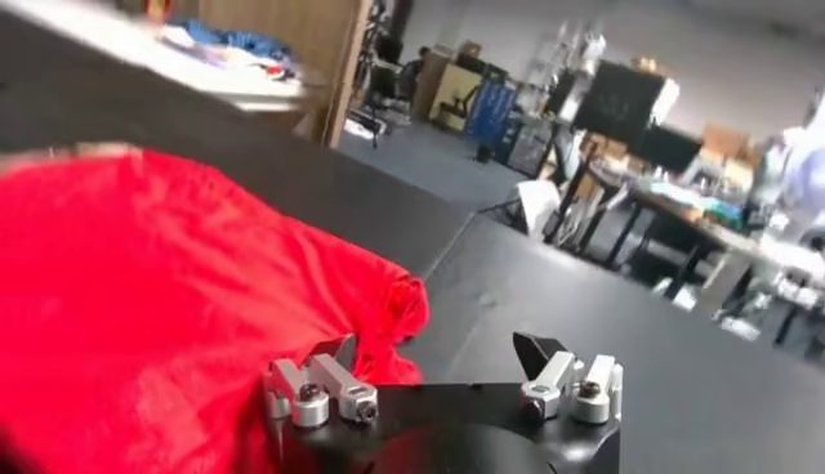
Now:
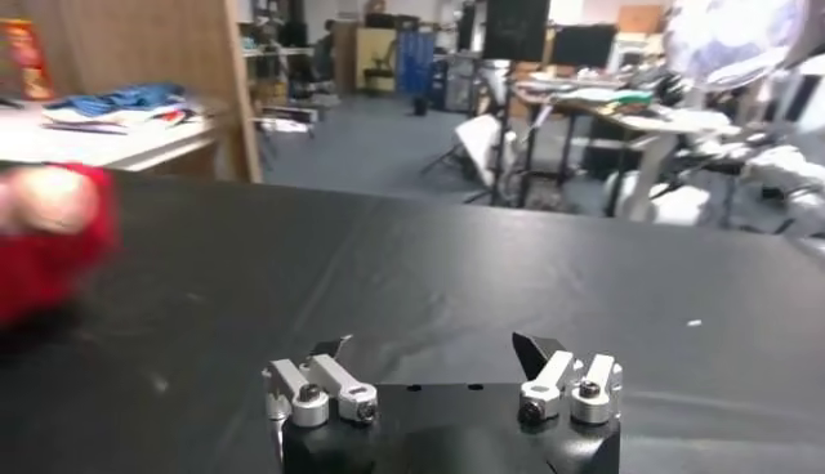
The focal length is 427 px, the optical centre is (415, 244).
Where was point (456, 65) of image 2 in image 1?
[534, 126]
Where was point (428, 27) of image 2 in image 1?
[513, 85]
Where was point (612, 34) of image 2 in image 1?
[698, 146]
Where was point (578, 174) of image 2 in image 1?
[622, 270]
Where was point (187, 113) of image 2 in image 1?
[287, 74]
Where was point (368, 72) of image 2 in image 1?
[444, 106]
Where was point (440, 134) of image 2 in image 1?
[496, 186]
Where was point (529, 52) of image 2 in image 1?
[626, 133]
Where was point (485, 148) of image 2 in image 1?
[540, 213]
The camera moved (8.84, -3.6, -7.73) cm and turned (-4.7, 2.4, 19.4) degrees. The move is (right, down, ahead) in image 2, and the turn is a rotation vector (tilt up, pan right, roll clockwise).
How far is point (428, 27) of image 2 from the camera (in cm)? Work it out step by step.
In image 1: (513, 85)
Lens distortion: small
Without the rotation = (513, 85) rotated by (4.7, -2.4, -19.4) degrees = (432, 24)
Parallax in x = 432 − 428 = 4 px, too small to triangulate
Depth ≈ 705.2 cm
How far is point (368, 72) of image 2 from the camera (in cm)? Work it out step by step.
In image 1: (444, 106)
Lens distortion: small
Without the rotation = (444, 106) rotated by (4.7, -2.4, -19.4) degrees = (372, 68)
Parallax in x = 372 − 368 = 4 px, too small to triangulate
Depth ≈ 724.8 cm
